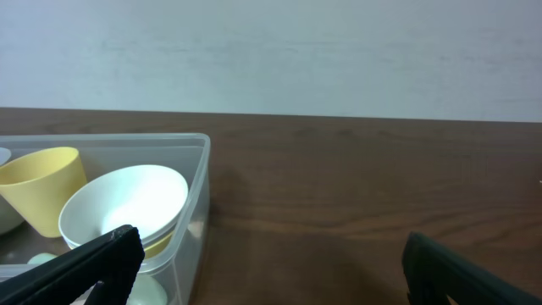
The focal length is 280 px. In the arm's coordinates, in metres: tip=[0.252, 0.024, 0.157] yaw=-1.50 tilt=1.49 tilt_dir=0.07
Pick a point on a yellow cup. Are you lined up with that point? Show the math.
Yellow cup: pixel (44, 166)
Spot straight below the gripper: below the image
Gap right in the image ~ -0.263 m
Gap up in the image ~ 0.197 m
Image right, in the arm's axes = (cos(yaw), sin(yaw)) = (cos(-1.50), sin(-1.50)) = (0.071, -0.997)
Image up, in the arm's axes = (-sin(yaw), cos(yaw)) = (0.997, 0.071)
Move = gap right * image right + gap up * image up = -0.263 * (0.071, -0.997) + 0.197 * (0.997, 0.071) = (0.178, 0.276) m
New position = tip + move = (0.252, 0.024) + (0.178, 0.276) = (0.430, 0.300) m
Length of the move = sqrt(0.178**2 + 0.276**2) = 0.328 m
Lined up (within 0.02 m)? 0.328 >= 0.02, so no
